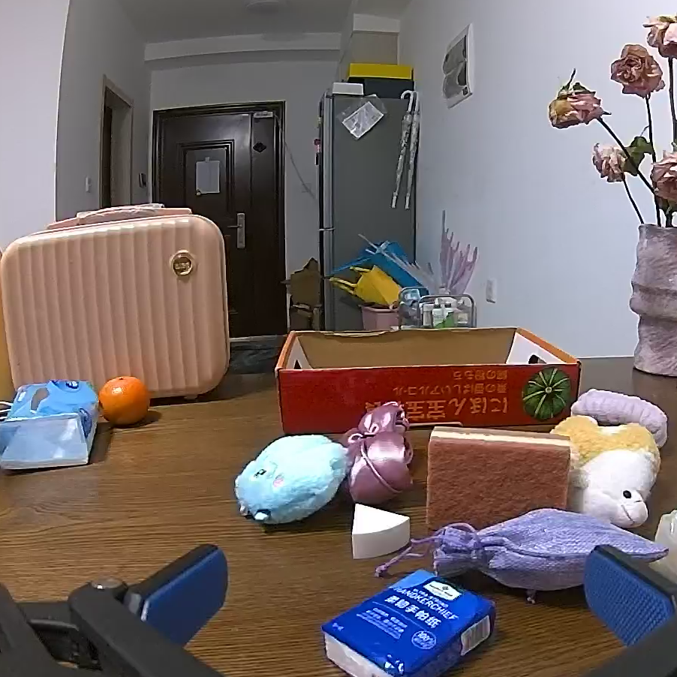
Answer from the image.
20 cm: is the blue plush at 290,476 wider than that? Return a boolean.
false

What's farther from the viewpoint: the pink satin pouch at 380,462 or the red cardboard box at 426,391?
red cardboard box

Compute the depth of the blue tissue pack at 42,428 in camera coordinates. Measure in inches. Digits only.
18.0

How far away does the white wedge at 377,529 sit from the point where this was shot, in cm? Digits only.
35.7

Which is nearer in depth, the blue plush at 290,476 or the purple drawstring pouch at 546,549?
purple drawstring pouch

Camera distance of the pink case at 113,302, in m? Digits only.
0.606

